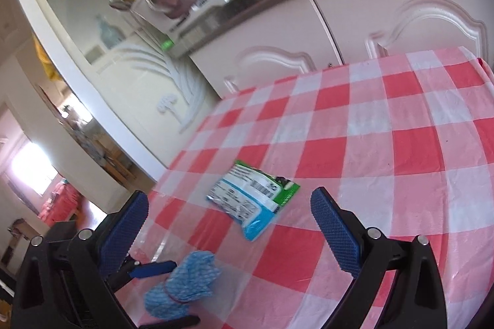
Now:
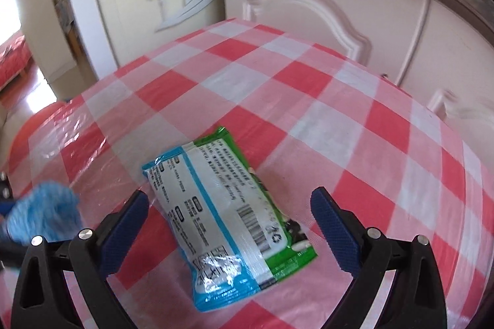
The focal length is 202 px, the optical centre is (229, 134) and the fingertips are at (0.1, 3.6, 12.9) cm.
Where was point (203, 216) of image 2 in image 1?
[235, 194]
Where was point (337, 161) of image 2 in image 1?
[300, 139]
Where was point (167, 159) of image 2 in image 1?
[215, 185]
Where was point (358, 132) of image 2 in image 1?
[310, 116]
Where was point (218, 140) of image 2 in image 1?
[236, 165]
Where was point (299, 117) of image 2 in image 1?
[274, 132]
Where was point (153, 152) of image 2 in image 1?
[209, 189]
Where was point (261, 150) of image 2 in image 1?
[259, 158]
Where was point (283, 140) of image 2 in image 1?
[268, 148]
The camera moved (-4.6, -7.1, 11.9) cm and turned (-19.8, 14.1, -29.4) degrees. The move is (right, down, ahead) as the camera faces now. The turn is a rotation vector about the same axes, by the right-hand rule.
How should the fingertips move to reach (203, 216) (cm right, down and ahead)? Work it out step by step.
In image 1: (235, 194)
Lens distortion: small
Without the rotation = (235, 194) rotated by (19.8, -14.1, 29.4) degrees = (174, 108)
Parallax in y = 108 - 216 = -108 px
Pixels from centre = 108 - 134 = -26 px
Depth = (focal length * move down - pixels from centre * move ahead) / parallax = (202 * (-7.1) - (-26) * 11.9) / (-108) = (-1434.2 - (-309.4)) / (-108) = -1124.8 / (-108) = 10.4 cm
Right of the camera ≈ -1.4 cm
Down from the camera ≈ 4.5 cm
Offset = (right, down, depth) - fingertips = (-1.4, 4.5, 10.4) - (0.1, 3.6, 12.9) = (-1.5, 0.9, -2.5) cm
Between the fingers? maybe
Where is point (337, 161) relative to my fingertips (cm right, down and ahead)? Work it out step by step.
In image 1: (300, 139)
Lens distortion: too large to triangulate
Estimated depth ≈ 14.3 cm
Right of the camera ≈ 8.6 cm
Down from the camera ≈ 2.1 cm
Offset = (right, down, depth) - fingertips = (8.6, 2.1, 14.3) - (0.1, 3.6, 12.9) = (8.5, -1.5, 1.4) cm
Between the fingers? no
